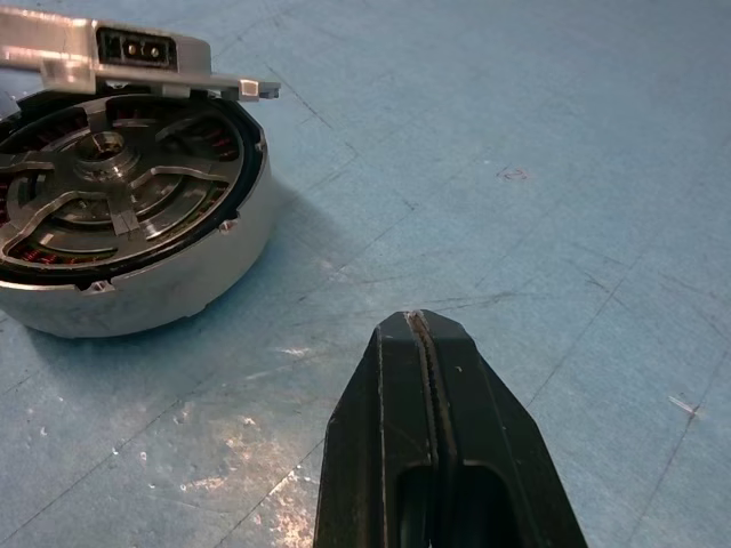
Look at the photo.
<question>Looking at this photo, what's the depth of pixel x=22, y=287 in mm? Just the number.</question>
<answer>108</answer>
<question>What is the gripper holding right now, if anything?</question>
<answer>Nothing that I can see.</answer>
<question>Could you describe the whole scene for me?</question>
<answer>A round, silver metal device with an open, spoked face sits at the left on a scuffed blue surface, with a metal piece carrying a small black connector at its top. A dark, tapered gripper reaches in from the bottom of the view. The rest of the surface is mostly bare, with scratches, thin lines and a shiny worn patch.</answer>
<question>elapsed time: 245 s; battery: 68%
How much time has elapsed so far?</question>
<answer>245 s</answer>
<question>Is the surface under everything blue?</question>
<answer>Yes, it's blue.</answer>
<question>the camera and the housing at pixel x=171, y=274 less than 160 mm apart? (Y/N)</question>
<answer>Y.</answer>
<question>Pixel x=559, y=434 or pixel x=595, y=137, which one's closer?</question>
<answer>pixel x=559, y=434</answer>
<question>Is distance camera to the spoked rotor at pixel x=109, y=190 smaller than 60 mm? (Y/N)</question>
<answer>N.</answer>
